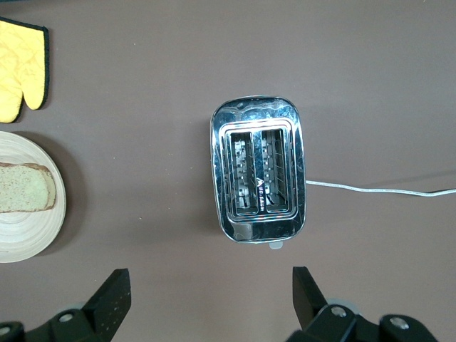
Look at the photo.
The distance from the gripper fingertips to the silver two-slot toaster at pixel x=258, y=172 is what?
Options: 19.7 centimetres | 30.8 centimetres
30.8 centimetres
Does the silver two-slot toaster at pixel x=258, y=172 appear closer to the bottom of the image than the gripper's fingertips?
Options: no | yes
no
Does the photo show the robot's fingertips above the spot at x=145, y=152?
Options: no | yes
no
